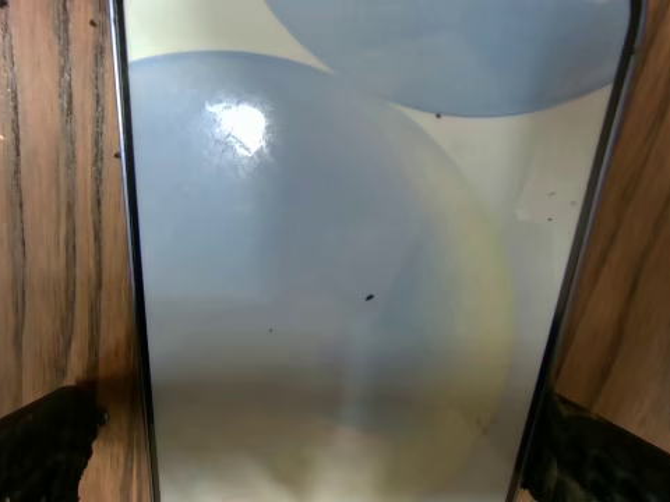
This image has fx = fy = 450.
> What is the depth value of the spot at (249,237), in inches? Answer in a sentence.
From the viewpoint of this photo, the spot at (249,237) is 3.2 inches away.
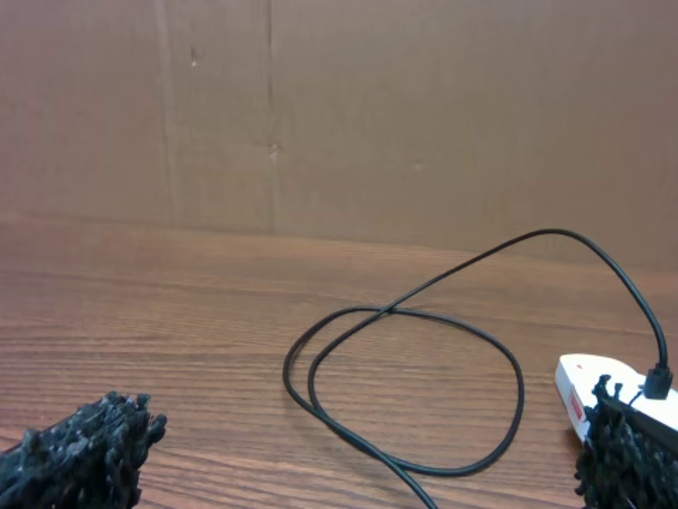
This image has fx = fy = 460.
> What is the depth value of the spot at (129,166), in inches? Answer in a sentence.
From the viewpoint of this photo, the spot at (129,166) is 25.6 inches away.
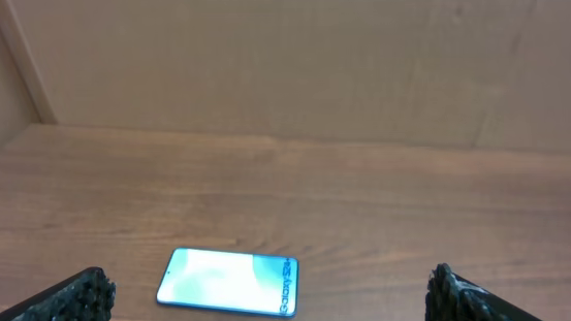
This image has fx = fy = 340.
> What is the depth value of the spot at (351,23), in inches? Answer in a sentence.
From the viewpoint of this photo, the spot at (351,23) is 20.2 inches away.
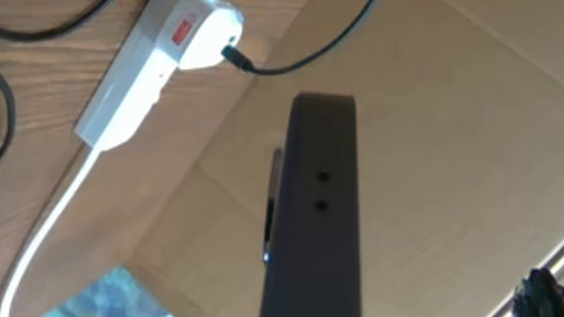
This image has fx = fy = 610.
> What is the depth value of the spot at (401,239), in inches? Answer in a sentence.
From the viewpoint of this photo, the spot at (401,239) is 31.5 inches away.
